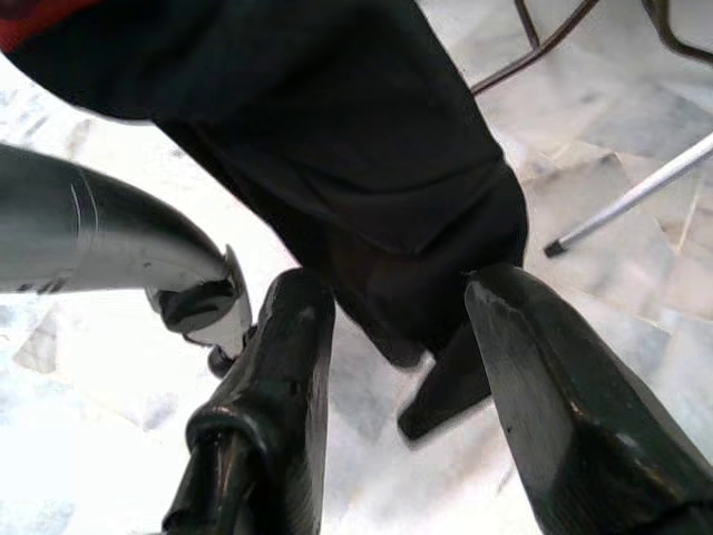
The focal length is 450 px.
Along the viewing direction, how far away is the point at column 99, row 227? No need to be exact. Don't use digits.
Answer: Thirty-one centimetres.
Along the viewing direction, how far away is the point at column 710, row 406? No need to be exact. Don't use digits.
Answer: Seventy-one centimetres.
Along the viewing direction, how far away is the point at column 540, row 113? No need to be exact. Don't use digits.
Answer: Ninety-seven centimetres.
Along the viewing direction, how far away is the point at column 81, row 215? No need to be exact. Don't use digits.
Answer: Thirty centimetres.
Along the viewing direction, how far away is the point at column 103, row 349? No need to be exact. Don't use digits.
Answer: Eighty-five centimetres.
